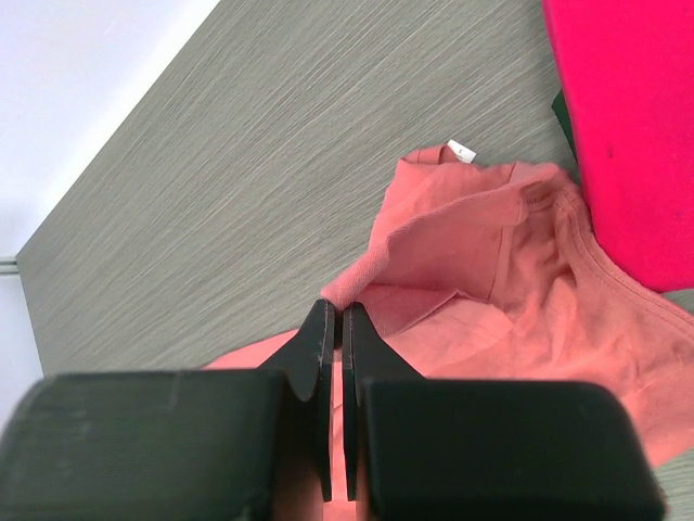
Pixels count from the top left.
**what depth is the surface at x=668, y=238 at
A) 21 cm
B) 13 cm**
A

**How far away from the viewer does the surface at x=220, y=139 sit?
A) 12 cm
B) 24 cm
C) 97 cm
D) 48 cm**
D

**What's the depth to the surface at x=17, y=53?
A) 84 cm
B) 152 cm
C) 46 cm
D) 25 cm**
C

**Q: distance between the surface at x=644, y=111 and the surface at x=11, y=228?
A) 167 cm
B) 92 cm**
B

**Is the surface at x=473, y=72 or is the surface at x=11, y=228 the farther one from the camera?
A) the surface at x=473, y=72
B) the surface at x=11, y=228**
B

